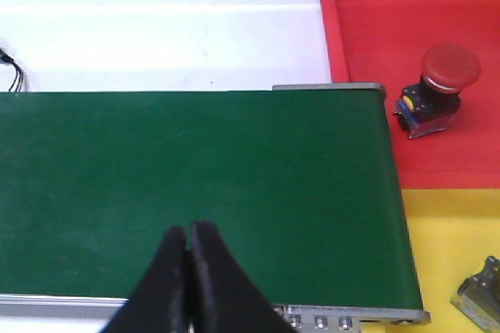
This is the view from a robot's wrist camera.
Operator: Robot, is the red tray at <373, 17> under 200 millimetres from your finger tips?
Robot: nope
